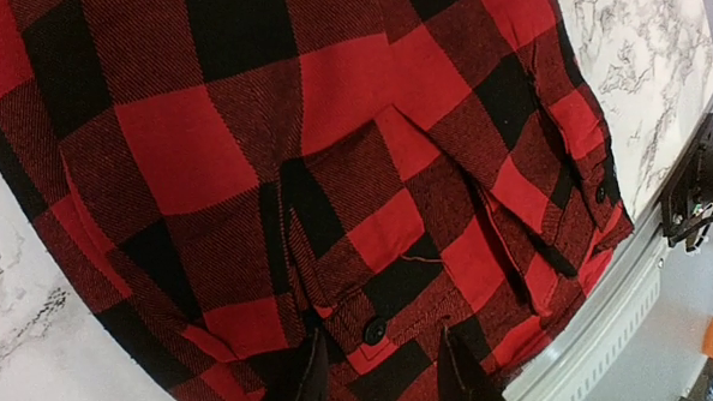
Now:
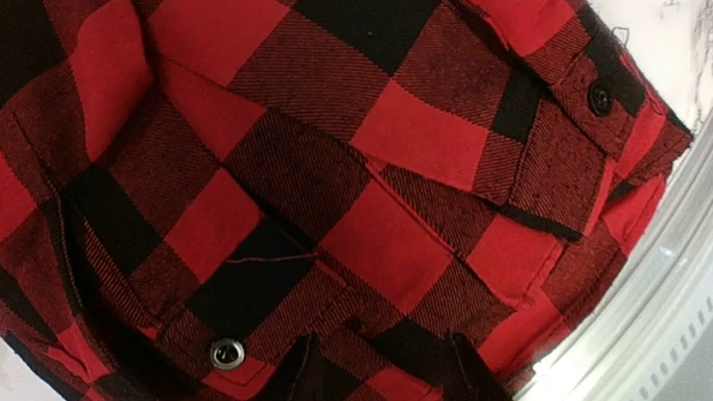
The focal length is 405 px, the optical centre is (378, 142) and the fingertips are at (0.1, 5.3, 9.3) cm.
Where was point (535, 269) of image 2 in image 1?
[546, 292]
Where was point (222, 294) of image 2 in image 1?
[387, 283]
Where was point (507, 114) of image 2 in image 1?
[558, 191]
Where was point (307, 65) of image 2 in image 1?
[474, 132]
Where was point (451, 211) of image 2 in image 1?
[519, 245]
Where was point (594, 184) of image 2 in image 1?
[588, 243]
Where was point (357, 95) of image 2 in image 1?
[494, 160]
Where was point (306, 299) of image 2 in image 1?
[434, 292]
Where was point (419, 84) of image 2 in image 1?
[519, 161]
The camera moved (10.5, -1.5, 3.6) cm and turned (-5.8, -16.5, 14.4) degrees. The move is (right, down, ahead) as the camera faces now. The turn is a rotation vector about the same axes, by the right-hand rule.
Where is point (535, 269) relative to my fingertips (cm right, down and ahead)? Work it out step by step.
Same point in image 1: (546, 292)
Lens distortion: too large to triangulate
Depth by eye ≈ 13.3 cm
Right of the camera ≈ 5.6 cm
Down from the camera ≈ 4.5 cm
Offset = (right, down, depth) - fingertips = (5.6, 4.5, 13.3) - (0.1, 5.3, 9.3) = (5.5, -0.8, 4.0) cm
Is that point where the fingertips would close? no
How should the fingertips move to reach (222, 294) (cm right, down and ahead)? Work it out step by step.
Same point in image 1: (387, 283)
Lens distortion: noticeable, but triangulation still works here
With the camera's turn undone = (387, 283) rotated by (5.8, 16.5, -14.4) degrees = (536, 224)
Disparity in x = 536 - 222 = 314 px
Pixels from centre = 536 - 378 = 158 px
Depth = (focal length * move right - pixels from centre * move ahead) / disparity = (405 * 10.5 - 158 * 3.6) / 314 = (4252.5 - 568.8) / 314 = 3683.7 / 314 = 11.7 cm
Right of the camera ≈ -5.0 cm
Down from the camera ≈ 4.9 cm
Offset = (right, down, depth) - fingertips = (-5.0, 4.9, 11.7) - (0.1, 5.3, 9.3) = (-5.1, -0.4, 2.4) cm
Is that point where the fingertips would close? no
